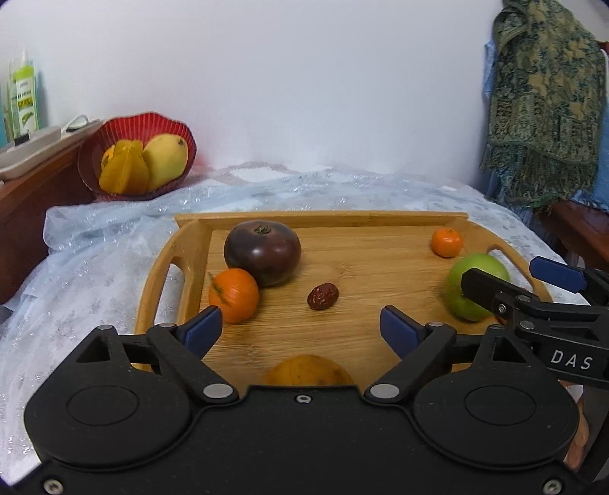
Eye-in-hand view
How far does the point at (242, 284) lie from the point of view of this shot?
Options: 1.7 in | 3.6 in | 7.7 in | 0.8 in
7.7 in
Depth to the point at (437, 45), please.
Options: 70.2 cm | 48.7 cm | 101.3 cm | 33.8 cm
48.7 cm
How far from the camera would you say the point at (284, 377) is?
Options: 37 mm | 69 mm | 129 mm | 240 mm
129 mm
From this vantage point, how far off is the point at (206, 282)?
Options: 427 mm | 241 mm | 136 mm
241 mm
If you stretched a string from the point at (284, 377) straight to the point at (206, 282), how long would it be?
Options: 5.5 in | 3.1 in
5.5 in
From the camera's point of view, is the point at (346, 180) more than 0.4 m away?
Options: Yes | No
Yes
